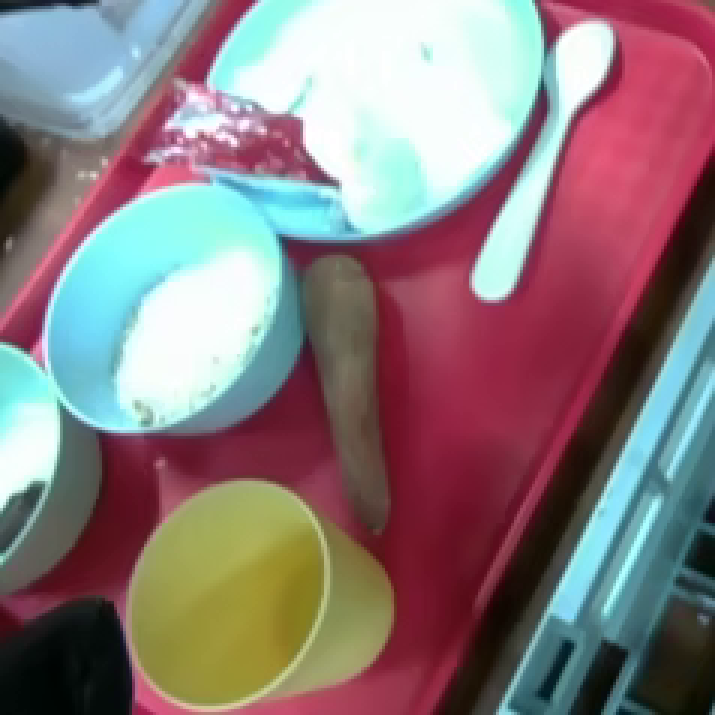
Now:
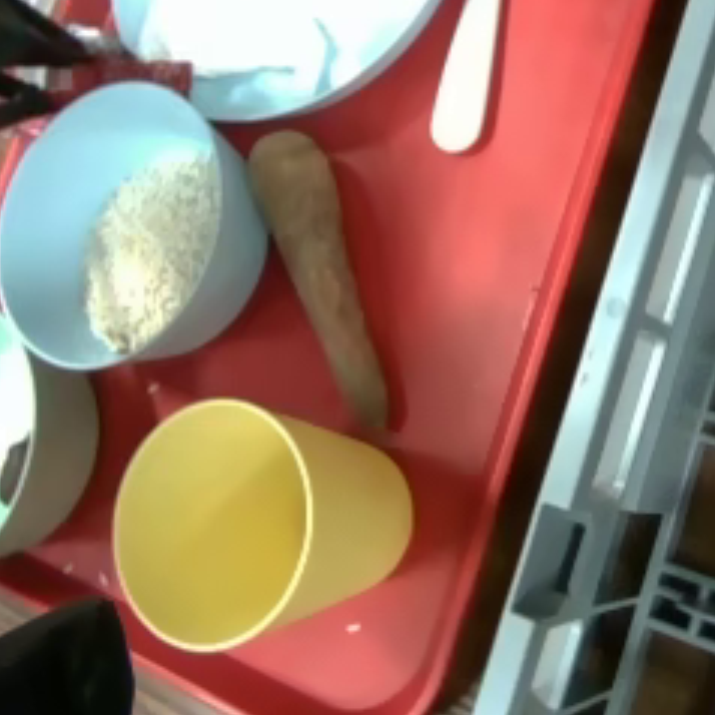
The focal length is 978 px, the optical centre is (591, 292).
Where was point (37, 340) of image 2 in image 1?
[70, 397]
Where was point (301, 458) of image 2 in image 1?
[326, 542]
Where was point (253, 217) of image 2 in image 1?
[297, 325]
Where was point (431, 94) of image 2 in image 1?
[476, 249]
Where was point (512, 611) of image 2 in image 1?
[507, 708]
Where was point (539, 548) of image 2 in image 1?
[537, 654]
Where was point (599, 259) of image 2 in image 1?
[604, 418]
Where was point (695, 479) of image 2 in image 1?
[660, 626]
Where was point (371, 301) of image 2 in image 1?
[387, 419]
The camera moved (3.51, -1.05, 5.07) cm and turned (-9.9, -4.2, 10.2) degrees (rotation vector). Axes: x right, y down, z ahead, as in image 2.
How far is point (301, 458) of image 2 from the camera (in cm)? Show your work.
Same point in image 1: (326, 542)
Lens distortion: small
With the camera's turn undone = (326, 542) rotated by (9.9, 4.2, -10.2) degrees = (440, 401)
Shift in x = 440 - 301 = 139 px
Pixels from centre = 440 - 591 = -151 px
Depth = (focal length * move right - pixels from centre * move ahead) / shift = (978 * 3.51 - (-151) * 5.07) / 139 = (3432.78 - (-765.57)) / 139 = 4198.35 / 139 = 30.2 cm
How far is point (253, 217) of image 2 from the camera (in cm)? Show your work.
Same point in image 1: (297, 325)
Lens distortion: small
With the camera's turn undone = (297, 325) rotated by (9.9, 4.2, -10.2) degrees = (368, 202)
Shift in x = 368 - 253 = 115 px
Pixels from centre = 368 - 591 = -223 px
Depth = (focal length * move right - pixels from centre * move ahead) / shift = (978 * 3.51 - (-223) * 5.07) / 115 = (3432.78 - (-1130.61)) / 115 = 4563.39 / 115 = 39.7 cm
